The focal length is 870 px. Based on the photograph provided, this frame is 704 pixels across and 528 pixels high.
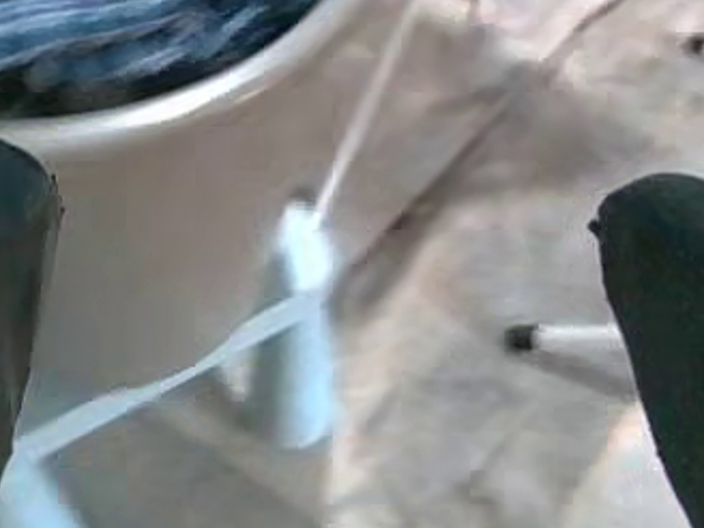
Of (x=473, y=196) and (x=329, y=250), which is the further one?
(x=473, y=196)

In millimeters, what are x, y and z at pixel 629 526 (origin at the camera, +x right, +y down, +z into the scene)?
(258, 244, 876)

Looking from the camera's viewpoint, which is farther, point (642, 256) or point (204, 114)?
point (204, 114)

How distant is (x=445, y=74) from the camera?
1154 millimetres

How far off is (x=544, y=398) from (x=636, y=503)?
0.412ft

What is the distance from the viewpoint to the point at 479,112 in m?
1.129

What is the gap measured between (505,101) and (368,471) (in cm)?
52.8

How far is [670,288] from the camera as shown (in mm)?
92

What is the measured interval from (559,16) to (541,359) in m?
0.546

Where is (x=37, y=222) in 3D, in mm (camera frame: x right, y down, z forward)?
(-34, -4, 91)

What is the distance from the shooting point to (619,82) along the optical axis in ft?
3.915

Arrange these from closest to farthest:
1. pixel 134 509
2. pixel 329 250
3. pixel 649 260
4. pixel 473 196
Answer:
pixel 649 260 < pixel 329 250 < pixel 134 509 < pixel 473 196

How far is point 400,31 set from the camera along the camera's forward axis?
878 mm

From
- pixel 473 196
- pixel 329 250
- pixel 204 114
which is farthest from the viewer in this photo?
pixel 473 196

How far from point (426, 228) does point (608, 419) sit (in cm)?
27.7

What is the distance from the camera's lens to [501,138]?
1.110 m

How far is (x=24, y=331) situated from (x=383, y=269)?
896mm

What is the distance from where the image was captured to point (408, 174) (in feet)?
3.465

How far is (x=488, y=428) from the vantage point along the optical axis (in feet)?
2.971

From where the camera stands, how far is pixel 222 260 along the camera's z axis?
465 millimetres

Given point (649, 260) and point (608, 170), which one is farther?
point (608, 170)

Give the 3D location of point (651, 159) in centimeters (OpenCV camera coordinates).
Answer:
(37.2, -13.3, 112.8)

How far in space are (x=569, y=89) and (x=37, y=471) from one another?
0.842 meters
